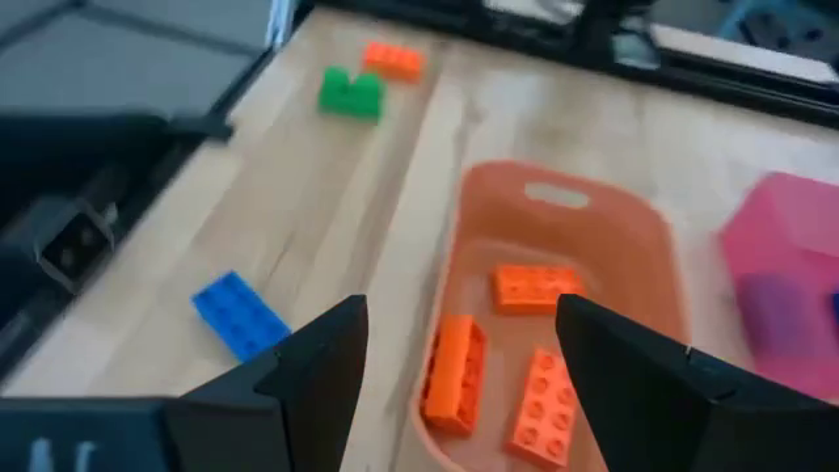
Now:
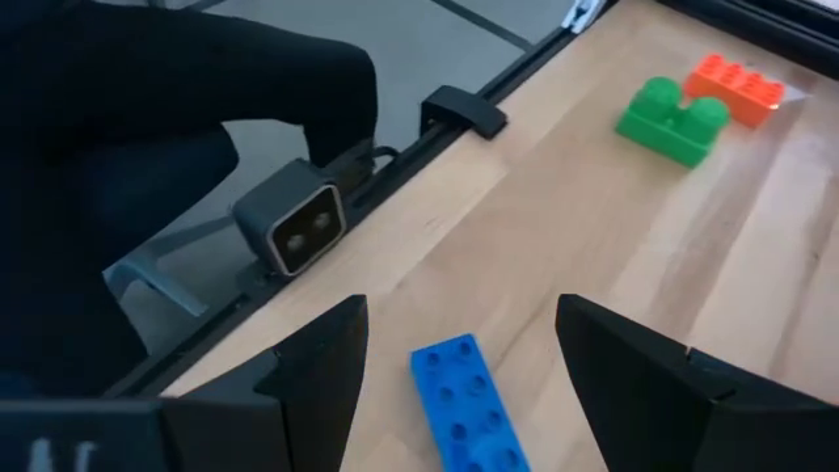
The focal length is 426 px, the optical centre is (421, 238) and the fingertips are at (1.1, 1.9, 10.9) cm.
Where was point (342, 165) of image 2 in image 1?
[91, 192]
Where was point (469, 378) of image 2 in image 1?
[236, 296]
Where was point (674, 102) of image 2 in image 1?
[346, 82]
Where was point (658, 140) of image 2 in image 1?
[350, 108]
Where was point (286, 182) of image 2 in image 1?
[39, 214]
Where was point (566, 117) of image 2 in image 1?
[283, 110]
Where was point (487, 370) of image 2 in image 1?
[253, 291]
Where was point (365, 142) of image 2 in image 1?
[103, 171]
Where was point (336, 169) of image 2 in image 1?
[87, 196]
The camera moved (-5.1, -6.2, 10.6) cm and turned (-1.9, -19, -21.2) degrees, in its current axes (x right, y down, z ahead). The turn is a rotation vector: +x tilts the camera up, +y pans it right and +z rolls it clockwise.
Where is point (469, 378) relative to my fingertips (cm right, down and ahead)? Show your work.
Same point in image 1: (236, 296)
Lens distortion: small
Corrected for the turn = (236, 296) rotated by (1.9, 19, 21.2) degrees = (380, 238)
Shift in y = 238 - 378 = -140 px
Pixels from centre = 238 - 238 = 0 px
Depth = (focal length × move down - pixels from centre × move ahead) / shift = (426 × (-6.2) - 0 × 10.6) / (-140) = (-2641.2 - 0) / (-140) = -2641.2 / (-140) = 18.9 cm
Right of the camera = (x - centre x) × depth / focal length = (469 - 421) × 18.9 / 426 = 2.1 cm
Down from the camera = (y - centre y) × depth / focal length = (378 - 238) × 18.9 / 426 = 6.2 cm
From the fingertips = (right, down, depth) - fingertips = (2.1, 6.2, 18.9) - (1.1, 1.9, 10.9) = (1.0, 4.3, 8.0) cm
Between the fingers? no
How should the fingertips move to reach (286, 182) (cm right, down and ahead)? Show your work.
Same point in image 1: (39, 214)
Lens distortion: small
Corrected for the turn = (39, 214) rotated by (1.9, 19, 21.2) degrees = (266, 117)
Shift in y = 117 - 182 = -65 px
Pixels from centre = 117 - 238 = -121 px
Depth = (focal length × move down - pixels from centre × move ahead) / shift = (426 × (-6.2) - (-121) × 10.6) / (-65) = (-2641.2 - (-1282.6)) / (-65) = -1358.6 / (-65) = 20.9 cm
Right of the camera = (x - centre x) × depth / focal length = (286 - 421) × 20.9 / 426 = -6.6 cm
Down from the camera = (y - centre y) × depth / focal length = (182 - 238) × 20.9 / 426 = -2.7 cm
From the fingertips = (right, down, depth) - fingertips = (-6.6, -2.7, 20.9) - (1.1, 1.9, 10.9) = (-7.7, -4.6, 10.0) cm
Between the fingers? no
